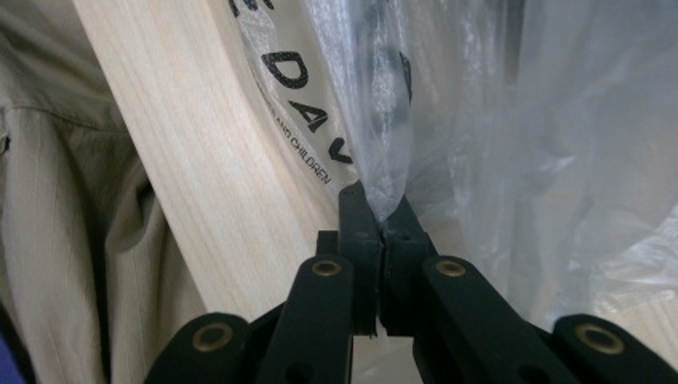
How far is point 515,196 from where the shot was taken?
0.361 ft

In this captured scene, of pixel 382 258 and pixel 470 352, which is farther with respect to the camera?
pixel 382 258

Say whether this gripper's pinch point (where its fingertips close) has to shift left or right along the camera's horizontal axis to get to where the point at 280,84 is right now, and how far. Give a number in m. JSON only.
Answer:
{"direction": "left", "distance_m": 0.026}

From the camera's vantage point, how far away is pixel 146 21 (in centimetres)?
13.0

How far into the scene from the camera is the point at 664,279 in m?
0.098

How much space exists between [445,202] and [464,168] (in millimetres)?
12

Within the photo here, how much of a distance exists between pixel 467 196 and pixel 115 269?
14.4cm

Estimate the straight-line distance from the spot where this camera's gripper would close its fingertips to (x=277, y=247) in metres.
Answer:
0.035

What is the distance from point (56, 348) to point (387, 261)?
14.3cm

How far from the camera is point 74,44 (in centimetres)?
16.7

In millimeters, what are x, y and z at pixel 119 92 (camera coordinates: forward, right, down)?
(129, -82, -37)

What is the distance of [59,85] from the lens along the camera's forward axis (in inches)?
6.45

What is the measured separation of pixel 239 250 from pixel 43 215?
0.078m

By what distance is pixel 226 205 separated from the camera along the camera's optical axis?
125 millimetres

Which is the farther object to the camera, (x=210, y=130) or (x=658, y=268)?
(x=210, y=130)

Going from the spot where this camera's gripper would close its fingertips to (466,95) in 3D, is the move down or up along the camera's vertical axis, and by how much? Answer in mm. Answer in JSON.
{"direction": "up", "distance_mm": 37}

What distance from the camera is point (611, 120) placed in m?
0.107

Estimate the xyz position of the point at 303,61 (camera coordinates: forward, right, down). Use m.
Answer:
(0.105, -0.011, -0.039)

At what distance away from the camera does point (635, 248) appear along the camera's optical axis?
10.2 centimetres

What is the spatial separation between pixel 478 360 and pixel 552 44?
0.327ft

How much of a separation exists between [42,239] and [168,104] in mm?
71

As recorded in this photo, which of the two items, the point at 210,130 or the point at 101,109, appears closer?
the point at 210,130

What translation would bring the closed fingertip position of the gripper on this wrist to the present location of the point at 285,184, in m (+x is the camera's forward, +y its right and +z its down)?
(0.012, -0.028, -0.009)

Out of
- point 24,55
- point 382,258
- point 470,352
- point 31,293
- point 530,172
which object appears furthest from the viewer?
point 24,55

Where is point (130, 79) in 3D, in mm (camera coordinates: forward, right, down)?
(129, -78, -42)

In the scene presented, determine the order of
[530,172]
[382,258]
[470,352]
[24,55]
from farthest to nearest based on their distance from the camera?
1. [24,55]
2. [530,172]
3. [382,258]
4. [470,352]

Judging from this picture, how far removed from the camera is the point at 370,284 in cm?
7.8
